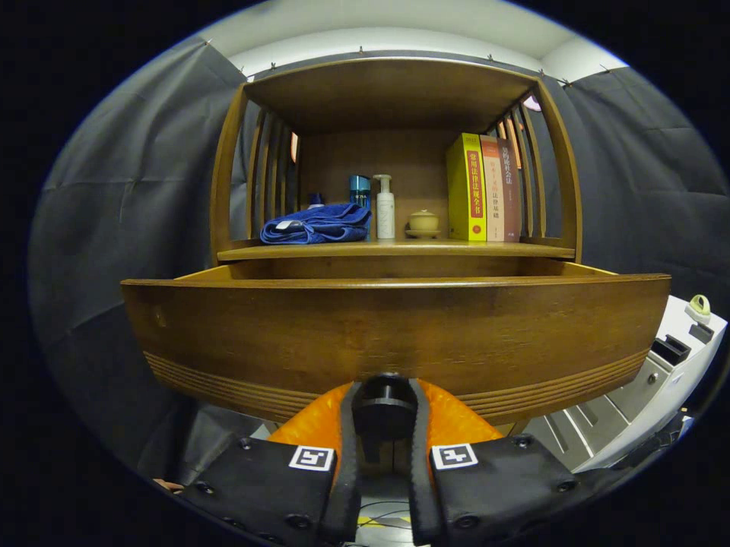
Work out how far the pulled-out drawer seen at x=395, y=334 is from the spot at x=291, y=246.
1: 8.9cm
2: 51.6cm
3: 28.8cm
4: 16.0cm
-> 3: 28.8cm
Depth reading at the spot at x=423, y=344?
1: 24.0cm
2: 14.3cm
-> 2: 14.3cm
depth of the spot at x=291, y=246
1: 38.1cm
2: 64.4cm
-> 1: 38.1cm
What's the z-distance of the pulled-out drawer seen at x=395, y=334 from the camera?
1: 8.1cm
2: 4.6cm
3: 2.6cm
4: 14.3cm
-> 4: 14.3cm
